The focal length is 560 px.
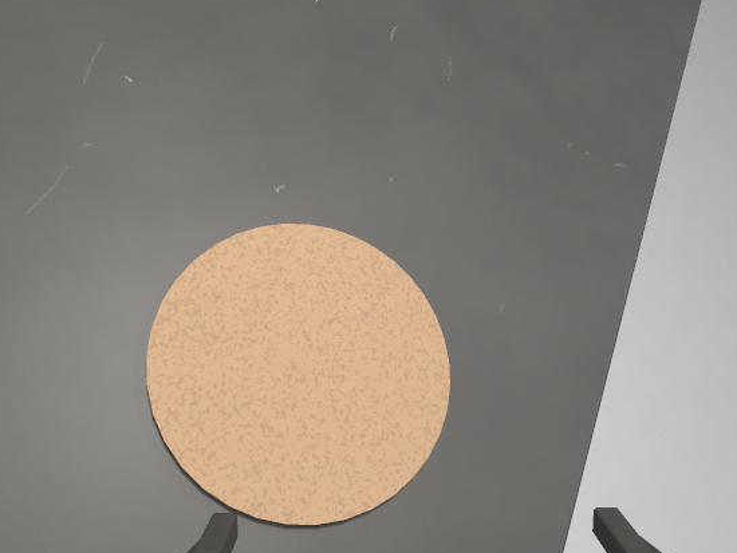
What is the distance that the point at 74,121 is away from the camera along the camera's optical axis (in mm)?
199

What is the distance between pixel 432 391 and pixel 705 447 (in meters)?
1.36

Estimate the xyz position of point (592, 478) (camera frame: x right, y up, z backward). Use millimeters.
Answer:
(469, -423, -1145)

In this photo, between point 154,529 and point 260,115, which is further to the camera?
point 260,115

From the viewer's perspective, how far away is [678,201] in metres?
1.59

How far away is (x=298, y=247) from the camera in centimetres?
20.3

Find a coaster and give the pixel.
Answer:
[298, 374]

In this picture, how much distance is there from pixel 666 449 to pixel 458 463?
49.80 inches

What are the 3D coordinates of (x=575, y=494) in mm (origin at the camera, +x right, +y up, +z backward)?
(77, -81, -203)

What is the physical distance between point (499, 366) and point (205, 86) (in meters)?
0.16

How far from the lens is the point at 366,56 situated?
25.8cm

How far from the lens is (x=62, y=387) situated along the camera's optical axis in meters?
0.16

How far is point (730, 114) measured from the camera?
186.6 centimetres

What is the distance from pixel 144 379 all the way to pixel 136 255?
0.04 meters

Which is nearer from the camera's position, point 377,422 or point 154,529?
point 154,529

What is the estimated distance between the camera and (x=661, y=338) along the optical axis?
1364mm

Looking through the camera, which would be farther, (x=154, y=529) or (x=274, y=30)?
(x=274, y=30)

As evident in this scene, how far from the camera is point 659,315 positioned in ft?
4.57
